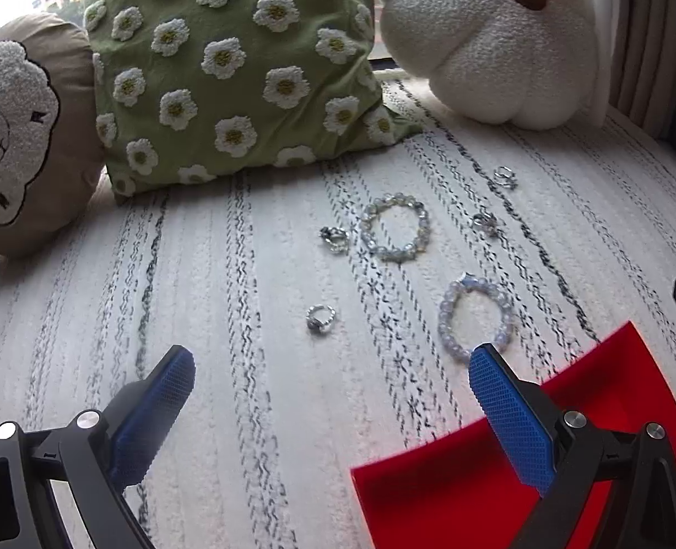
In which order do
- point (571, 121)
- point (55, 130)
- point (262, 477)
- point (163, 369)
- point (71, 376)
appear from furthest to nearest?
point (571, 121) > point (55, 130) > point (71, 376) > point (262, 477) > point (163, 369)

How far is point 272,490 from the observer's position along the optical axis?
185 millimetres

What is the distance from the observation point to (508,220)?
0.297m

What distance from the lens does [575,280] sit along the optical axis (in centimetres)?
24.8

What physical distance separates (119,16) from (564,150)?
59.2cm

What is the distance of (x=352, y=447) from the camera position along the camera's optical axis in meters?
0.199

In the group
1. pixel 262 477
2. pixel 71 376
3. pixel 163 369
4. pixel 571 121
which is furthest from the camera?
pixel 571 121

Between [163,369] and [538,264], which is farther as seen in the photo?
[538,264]

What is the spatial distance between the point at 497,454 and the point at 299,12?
1.411ft

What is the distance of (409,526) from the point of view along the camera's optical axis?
16.1 centimetres

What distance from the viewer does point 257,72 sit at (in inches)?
11.50

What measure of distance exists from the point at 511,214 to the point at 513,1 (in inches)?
10.33

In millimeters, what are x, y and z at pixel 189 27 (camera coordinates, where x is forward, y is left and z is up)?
(263, 157, 261)

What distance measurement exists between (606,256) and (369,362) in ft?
0.836

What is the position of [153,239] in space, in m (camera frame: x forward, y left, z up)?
(0.332, 0.202, 0.036)

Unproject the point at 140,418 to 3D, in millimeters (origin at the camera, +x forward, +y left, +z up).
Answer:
(72, 51, -38)

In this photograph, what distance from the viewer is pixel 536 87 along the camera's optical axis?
31.3cm

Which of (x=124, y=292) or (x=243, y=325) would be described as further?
(x=124, y=292)

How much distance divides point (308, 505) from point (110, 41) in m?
0.498

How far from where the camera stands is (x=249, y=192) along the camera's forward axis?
0.359 meters

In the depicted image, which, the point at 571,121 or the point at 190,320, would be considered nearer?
the point at 190,320

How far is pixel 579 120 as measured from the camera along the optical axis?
40.5 cm

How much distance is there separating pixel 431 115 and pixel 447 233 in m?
0.228
